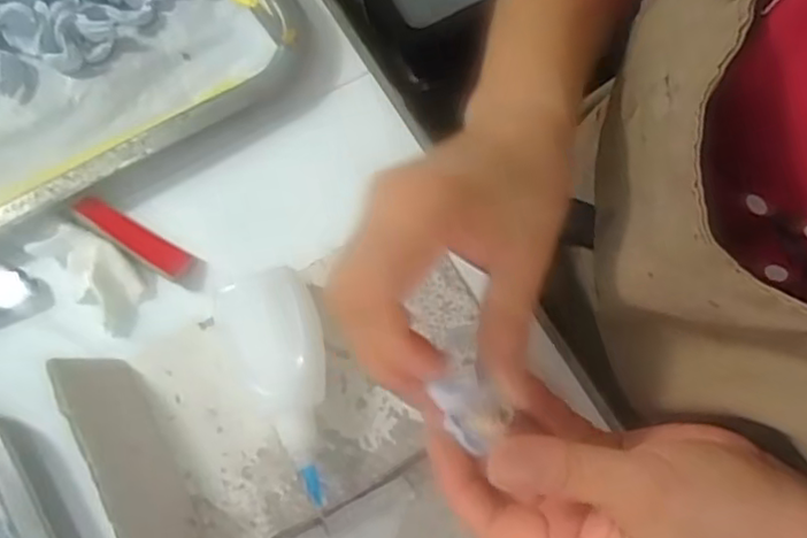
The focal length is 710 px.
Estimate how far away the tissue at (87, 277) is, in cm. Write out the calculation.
Edge pixels: (39, 237), (134, 331)
Physical size: about 6.3 cm
Size in pixels = sqrt((134 - 39)^2 + (331 - 237)^2) = 134 px
Distance = focal length * physical size / size in pixels = 710 * 6.3 / 134 = 33.4 cm
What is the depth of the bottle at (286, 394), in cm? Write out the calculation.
Edge pixels: (224, 284), (324, 505)
Physical size: about 11.0 cm
Size in pixels = sqrt((324 - 224)^2 + (505 - 284)^2) = 243 px
Distance = focal length * physical size / size in pixels = 710 * 11.0 / 243 = 32.1 cm
